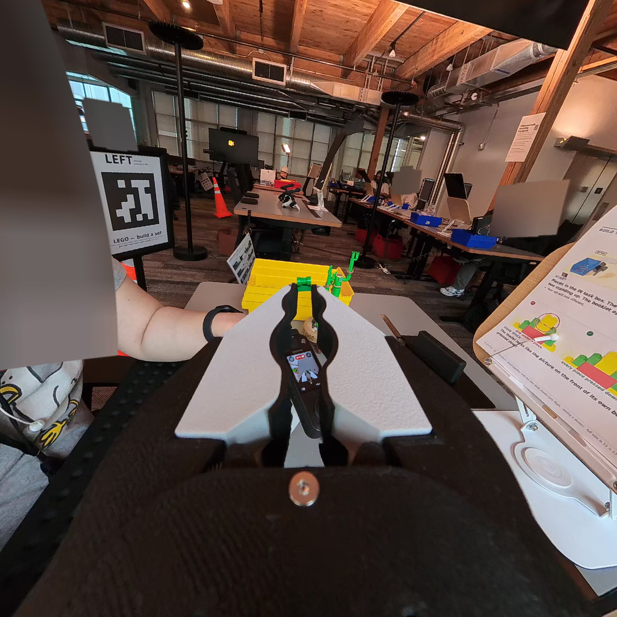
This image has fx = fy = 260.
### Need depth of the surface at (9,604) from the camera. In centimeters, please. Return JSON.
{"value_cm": 21.6}

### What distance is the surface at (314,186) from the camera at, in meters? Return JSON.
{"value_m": 2.270}

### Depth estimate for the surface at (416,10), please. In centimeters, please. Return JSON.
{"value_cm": 390.9}

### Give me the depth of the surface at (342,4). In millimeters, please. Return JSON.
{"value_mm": 4029}

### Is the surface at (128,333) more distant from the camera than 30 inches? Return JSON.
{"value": false}

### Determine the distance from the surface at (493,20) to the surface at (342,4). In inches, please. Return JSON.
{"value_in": 122.4}

